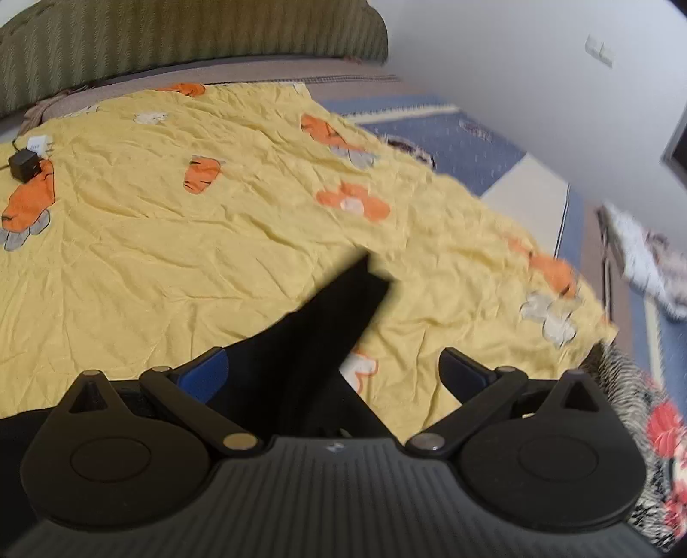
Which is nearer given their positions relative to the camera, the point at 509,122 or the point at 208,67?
the point at 208,67

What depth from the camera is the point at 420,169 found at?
57.2cm

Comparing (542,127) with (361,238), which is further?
(542,127)

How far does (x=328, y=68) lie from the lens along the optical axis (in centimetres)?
115.1

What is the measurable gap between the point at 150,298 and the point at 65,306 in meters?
0.093

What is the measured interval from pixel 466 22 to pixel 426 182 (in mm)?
1459

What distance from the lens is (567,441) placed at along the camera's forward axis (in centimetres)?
5.1

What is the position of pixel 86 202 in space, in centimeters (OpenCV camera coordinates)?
(-31.1, -8.9, 30.7)

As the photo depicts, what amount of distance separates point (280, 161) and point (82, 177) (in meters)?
0.302

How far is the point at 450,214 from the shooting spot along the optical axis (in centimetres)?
47.7

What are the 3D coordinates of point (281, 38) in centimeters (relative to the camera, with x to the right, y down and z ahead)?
(-22.0, -99.3, 107.5)

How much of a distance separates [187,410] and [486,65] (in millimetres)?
1836

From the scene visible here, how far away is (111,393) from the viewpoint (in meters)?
0.072

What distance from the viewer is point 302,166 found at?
17.96 inches

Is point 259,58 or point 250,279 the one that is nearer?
point 250,279

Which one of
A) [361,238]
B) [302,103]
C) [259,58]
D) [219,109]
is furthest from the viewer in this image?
[259,58]

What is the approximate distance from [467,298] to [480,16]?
1.697 meters

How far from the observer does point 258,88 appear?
0.657 meters

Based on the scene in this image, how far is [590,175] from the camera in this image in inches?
43.91

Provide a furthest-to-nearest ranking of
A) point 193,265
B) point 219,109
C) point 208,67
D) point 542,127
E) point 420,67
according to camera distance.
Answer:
point 420,67 → point 542,127 → point 208,67 → point 219,109 → point 193,265

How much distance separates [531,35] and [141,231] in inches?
70.13

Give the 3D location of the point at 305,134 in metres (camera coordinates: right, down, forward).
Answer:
(-0.051, -0.254, 0.548)

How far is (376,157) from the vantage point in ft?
1.832
